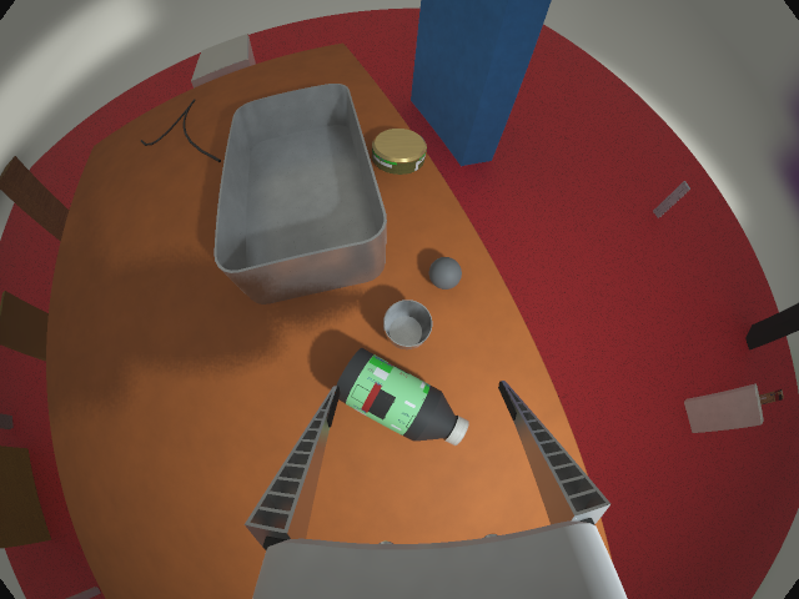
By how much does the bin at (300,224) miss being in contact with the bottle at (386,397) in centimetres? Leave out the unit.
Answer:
8.7
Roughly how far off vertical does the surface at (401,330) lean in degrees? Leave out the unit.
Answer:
90
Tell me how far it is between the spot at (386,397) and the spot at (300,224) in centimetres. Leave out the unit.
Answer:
26.6
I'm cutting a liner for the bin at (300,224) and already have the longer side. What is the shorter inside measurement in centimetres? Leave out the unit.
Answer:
18.4
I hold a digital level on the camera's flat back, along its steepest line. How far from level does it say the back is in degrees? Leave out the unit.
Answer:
21
